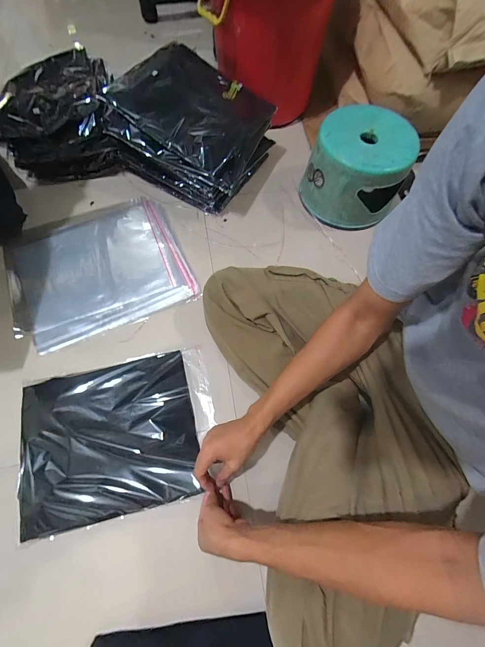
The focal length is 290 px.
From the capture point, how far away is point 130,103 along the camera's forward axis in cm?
65.3

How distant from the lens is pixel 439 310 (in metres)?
0.46

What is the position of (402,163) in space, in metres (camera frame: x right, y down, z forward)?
(0.355, -0.355, 0.643)

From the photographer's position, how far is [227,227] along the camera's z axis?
30.13 inches

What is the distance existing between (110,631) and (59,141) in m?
0.99

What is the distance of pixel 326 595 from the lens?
334 millimetres

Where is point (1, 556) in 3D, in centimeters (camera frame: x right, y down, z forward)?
(-39.5, 38.2, 47.6)

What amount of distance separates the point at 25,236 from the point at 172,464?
65.3cm

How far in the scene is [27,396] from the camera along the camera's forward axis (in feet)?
1.90

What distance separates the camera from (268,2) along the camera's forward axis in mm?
664

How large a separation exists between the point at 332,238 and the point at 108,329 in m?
0.60

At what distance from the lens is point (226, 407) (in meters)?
0.59

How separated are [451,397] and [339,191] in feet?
1.68

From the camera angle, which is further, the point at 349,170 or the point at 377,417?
the point at 349,170

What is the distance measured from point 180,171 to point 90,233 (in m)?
0.28

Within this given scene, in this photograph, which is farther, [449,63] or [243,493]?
[449,63]

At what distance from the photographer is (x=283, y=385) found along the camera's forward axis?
469 millimetres

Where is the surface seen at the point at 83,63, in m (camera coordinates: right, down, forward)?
(-0.424, -0.691, 0.770)

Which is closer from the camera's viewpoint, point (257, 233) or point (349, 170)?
point (349, 170)

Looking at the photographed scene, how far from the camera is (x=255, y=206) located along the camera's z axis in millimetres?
800

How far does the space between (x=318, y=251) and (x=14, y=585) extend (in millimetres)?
880

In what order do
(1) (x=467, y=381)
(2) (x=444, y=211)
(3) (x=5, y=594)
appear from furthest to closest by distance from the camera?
(3) (x=5, y=594), (1) (x=467, y=381), (2) (x=444, y=211)

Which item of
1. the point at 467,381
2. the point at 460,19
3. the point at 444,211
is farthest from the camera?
the point at 460,19
